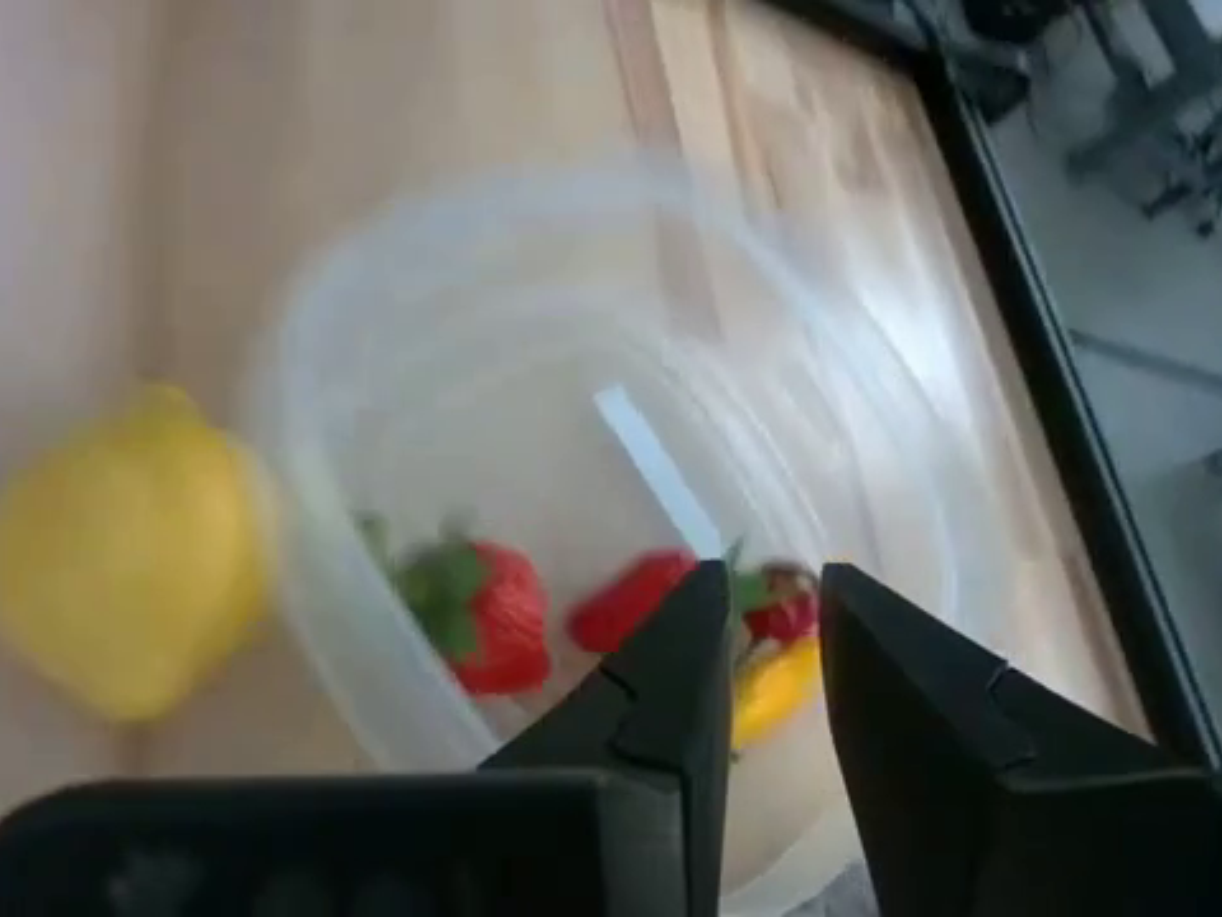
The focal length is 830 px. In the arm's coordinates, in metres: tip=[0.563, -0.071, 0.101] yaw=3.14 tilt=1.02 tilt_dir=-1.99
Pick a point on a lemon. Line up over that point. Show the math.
Lemon: pixel (118, 533)
Spot straight below the gripper: (500, 740)
Offset right in the image ≈ -0.079 m
Offset up in the image ≈ 0.015 m
Image right, in the arm's axes = (cos(yaw), sin(yaw)) = (cos(3.14), sin(3.14)) = (-1.000, 0.002)
Image up, in the arm's axes = (-sin(yaw), cos(yaw)) = (-0.002, -1.000)
Move = offset right * image right + offset up * image up = -0.079 * (-1.000, 0.002) + 0.015 * (-0.002, -1.000) = (0.079, -0.015) m
Target = tip + move = (0.563, -0.071) + (0.079, -0.015) = (0.642, -0.086) m
Distance to move = sqrt(0.079^2 + (-0.015)^2) = 0.080 m
Lined up before moving (within 0.02 m)? 0.080 >= 0.02, so no
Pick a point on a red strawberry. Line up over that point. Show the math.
Red strawberry: pixel (604, 620)
Spot straight below the gripper: (500, 740)
Offset right in the image ≈ 0.015 m
Offset up in the image ≈ 0.025 m
Image right, in the arm's axes = (cos(yaw), sin(yaw)) = (cos(3.14), sin(3.14)) = (-1.000, 0.002)
Image up, in the arm's axes = (-sin(yaw), cos(yaw)) = (-0.002, -1.000)
Move = offset right * image right + offset up * image up = 0.015 * (-1.000, 0.002) + 0.025 * (-0.002, -1.000) = (-0.015, -0.025) m
Target = tip + move = (0.563, -0.071) + (-0.015, -0.025) = (0.548, -0.096) m
Distance to move = sqrt((-0.015)^2 + (-0.025)^2) = 0.029 m
Lined up before moving (within 0.02 m)? 0.029 >= 0.02, so no
